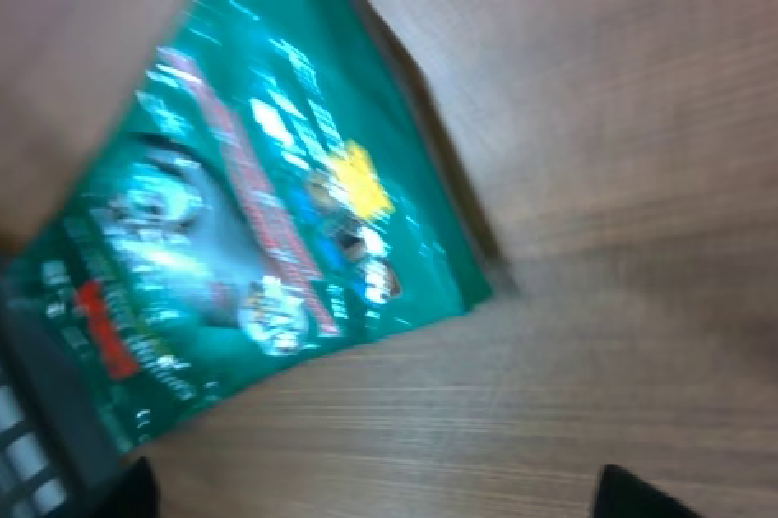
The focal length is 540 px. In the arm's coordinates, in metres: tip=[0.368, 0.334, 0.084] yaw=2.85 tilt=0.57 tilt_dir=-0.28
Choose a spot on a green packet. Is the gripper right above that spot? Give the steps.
Green packet: pixel (254, 245)
Where the gripper would land: (535, 303)
Error right in the picture: about -0.098 m
Error up in the picture: about 0.005 m
Picture right, in the arm's axes = (cos(yaw), sin(yaw)) = (cos(2.85), sin(2.85)) = (-0.958, 0.287)
Picture up, in the arm's axes = (-sin(yaw), cos(yaw)) = (-0.287, -0.958)
Move = error right * picture right + error up * picture up = -0.098 * (-0.958, 0.287) + 0.005 * (-0.287, -0.958) = (0.092, -0.033) m
Goal = tip + move = (0.368, 0.334) + (0.092, -0.033) = (0.460, 0.301) m
Length of the move = sqrt(0.092^2 + (-0.033)^2) = 0.098 m
Lined up (within 0.02 m)? 0.098 >= 0.02, so no
